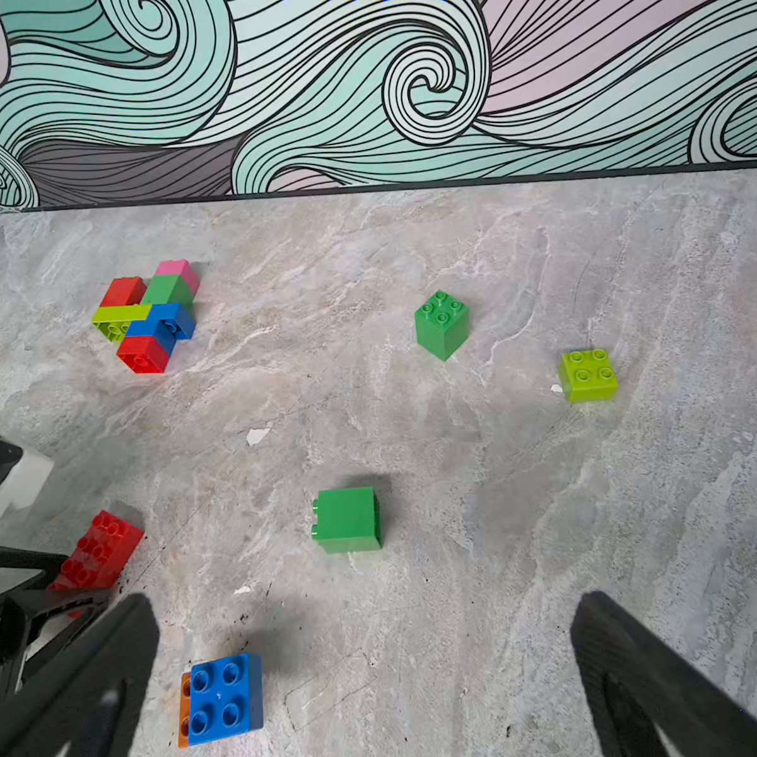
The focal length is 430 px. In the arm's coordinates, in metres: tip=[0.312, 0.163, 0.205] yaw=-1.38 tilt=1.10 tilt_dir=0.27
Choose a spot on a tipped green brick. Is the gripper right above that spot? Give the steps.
Tipped green brick: at (347, 520)
Spot straight below the gripper: (411, 673)
Error right in the picture: about -0.035 m
Error up in the picture: about 0.078 m
Picture right, in the arm's axes = (cos(yaw), sin(yaw)) = (cos(-1.38), sin(-1.38)) = (0.190, -0.982)
Picture up, in the arm's axes = (-sin(yaw), cos(yaw)) = (0.982, 0.190)
Move = error right * picture right + error up * picture up = -0.035 * (0.190, -0.982) + 0.078 * (0.982, 0.190) = (0.070, 0.049) m
New position = tip + move = (0.312, 0.163) + (0.070, 0.049) = (0.382, 0.212) m
Length of the move = sqrt(0.070^2 + 0.049^2) = 0.085 m
Lined up (within 0.02 m)? 0.085 >= 0.02, so no
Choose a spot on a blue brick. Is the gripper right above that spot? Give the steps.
Blue brick: at (226, 698)
Spot straight below the gripper: (411, 673)
Error right in the picture: about -0.094 m
Error up in the picture: about -0.012 m
Picture right, in the arm's axes = (cos(yaw), sin(yaw)) = (cos(-1.38), sin(-1.38)) = (0.190, -0.982)
Picture up, in the arm's axes = (-sin(yaw), cos(yaw)) = (0.982, 0.190)
Move = error right * picture right + error up * picture up = -0.094 * (0.190, -0.982) + (-0.012) * (0.982, 0.190) = (-0.030, 0.090) m
New position = tip + move = (0.312, 0.163) + (-0.030, 0.090) = (0.282, 0.253) m
Length of the move = sqrt((-0.030)^2 + 0.090^2) = 0.095 m
Lined up (within 0.02 m)? 0.095 >= 0.02, so no
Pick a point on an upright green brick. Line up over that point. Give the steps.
Upright green brick: at (441, 324)
Spot straight below the gripper: (411, 673)
Error right in the picture: about 0.042 m
Error up in the picture: about 0.220 m
Picture right, in the arm's axes = (cos(yaw), sin(yaw)) = (cos(-1.38), sin(-1.38)) = (0.190, -0.982)
Picture up, in the arm's axes = (-sin(yaw), cos(yaw)) = (0.982, 0.190)
Move = error right * picture right + error up * picture up = 0.042 * (0.190, -0.982) + 0.220 * (0.982, 0.190) = (0.224, 0.001) m
New position = tip + move = (0.312, 0.163) + (0.224, 0.001) = (0.536, 0.164) m
Length of the move = sqrt(0.224^2 + 0.001^2) = 0.224 m
Lined up before moving (within 0.02 m)? 0.224 >= 0.02, so no
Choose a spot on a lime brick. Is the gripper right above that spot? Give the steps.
Lime brick: at (588, 374)
Spot straight below the gripper: (411, 673)
Error right in the picture: about 0.146 m
Error up in the picture: about 0.176 m
Picture right, in the arm's axes = (cos(yaw), sin(yaw)) = (cos(-1.38), sin(-1.38)) = (0.190, -0.982)
Picture up, in the arm's axes = (-sin(yaw), cos(yaw)) = (0.982, 0.190)
Move = error right * picture right + error up * picture up = 0.146 * (0.190, -0.982) + 0.176 * (0.982, 0.190) = (0.201, -0.110) m
New position = tip + move = (0.312, 0.163) + (0.201, -0.110) = (0.513, 0.053) m
Length of the move = sqrt(0.201^2 + (-0.110)^2) = 0.229 m
Lined up (within 0.02 m)? 0.229 >= 0.02, so no
